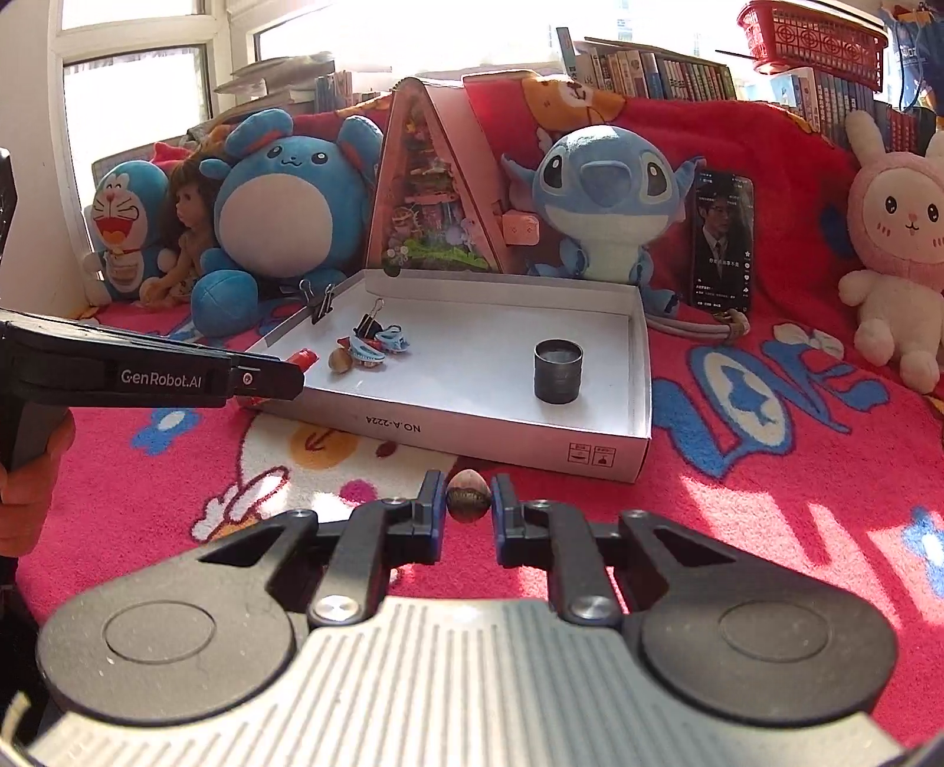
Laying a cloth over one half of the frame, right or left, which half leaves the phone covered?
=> Right.
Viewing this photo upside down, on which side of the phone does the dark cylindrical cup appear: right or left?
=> Right.
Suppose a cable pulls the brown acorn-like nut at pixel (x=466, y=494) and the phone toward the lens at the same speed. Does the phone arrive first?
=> No.
